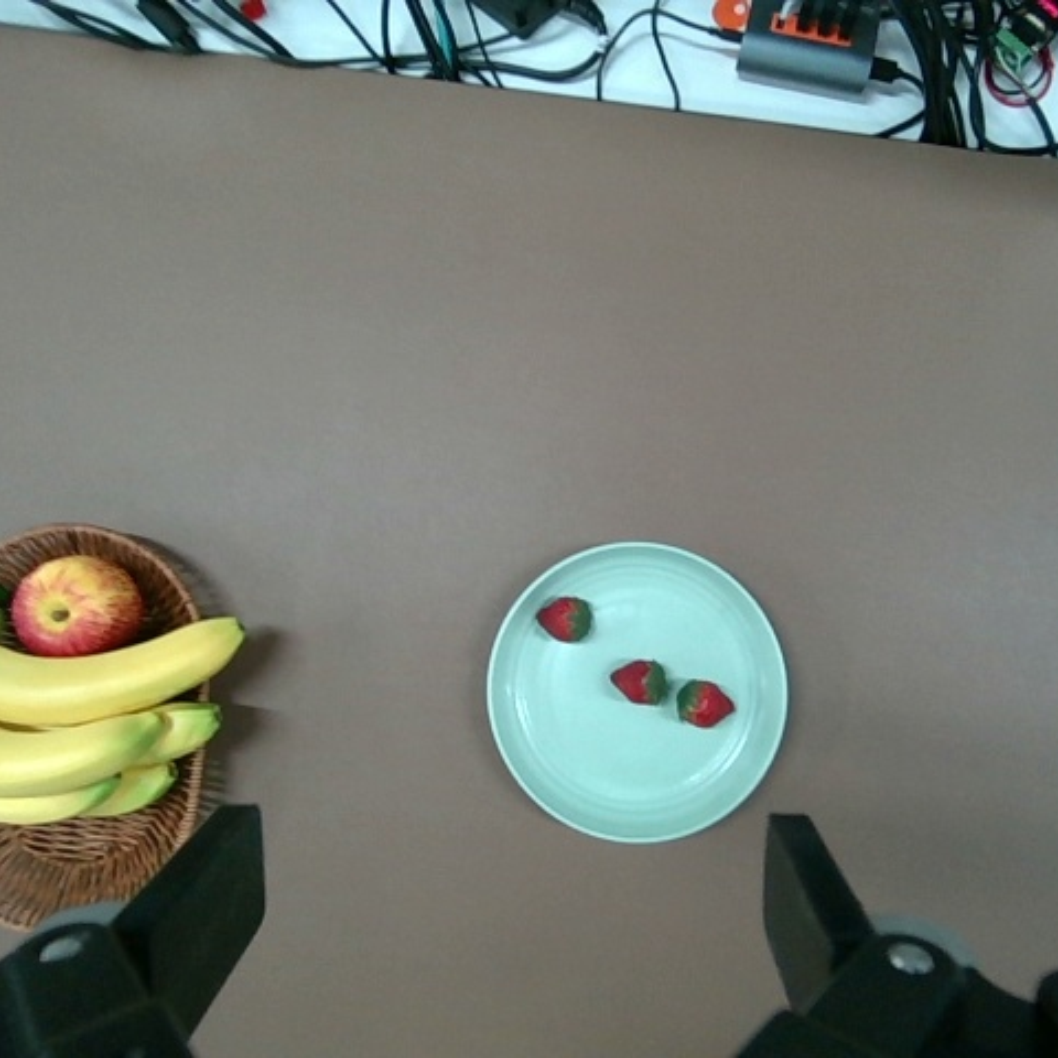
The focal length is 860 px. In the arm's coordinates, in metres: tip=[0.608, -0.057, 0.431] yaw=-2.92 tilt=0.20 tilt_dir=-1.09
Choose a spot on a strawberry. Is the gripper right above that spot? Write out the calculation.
Strawberry: at (702, 699)
Where the gripper would land: (590, 694)
Offset right in the picture ≈ 0.074 m
Offset up in the picture ≈ -0.002 m
Picture right, in the arm's axes = (cos(yaw), sin(yaw)) = (cos(-2.92), sin(-2.92)) = (-0.976, -0.220)
Picture up, in the arm's axes = (-sin(yaw), cos(yaw)) = (0.220, -0.976)
Move = offset right * picture right + offset up * picture up = 0.074 * (-0.976, -0.220) + (-0.002) * (0.220, -0.976) = (-0.073, -0.014) m
New position = tip + move = (0.608, -0.057) + (-0.073, -0.014) = (0.535, -0.071) m
Distance to move = sqrt((-0.073)^2 + (-0.014)^2) = 0.074 m
Lined up (within 0.02 m)? 0.074 >= 0.02, so no
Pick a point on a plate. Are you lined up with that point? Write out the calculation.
Plate: at (629, 772)
Where the gripper would land: (590, 694)
Offset right in the picture ≈ 0.025 m
Offset up in the picture ≈ -0.053 m
Picture right, in the arm's axes = (cos(yaw), sin(yaw)) = (cos(-2.92), sin(-2.92)) = (-0.976, -0.220)
Picture up, in the arm's axes = (-sin(yaw), cos(yaw)) = (0.220, -0.976)
Move = offset right * picture right + offset up * picture up = 0.025 * (-0.976, -0.220) + (-0.053) * (0.220, -0.976) = (-0.036, 0.046) m
New position = tip + move = (0.608, -0.057) + (-0.036, 0.046) = (0.572, -0.011) m
Distance to move = sqrt((-0.036)^2 + 0.046^2) = 0.058 m
Lined up (within 0.02 m)? 0.058 >= 0.02, so no
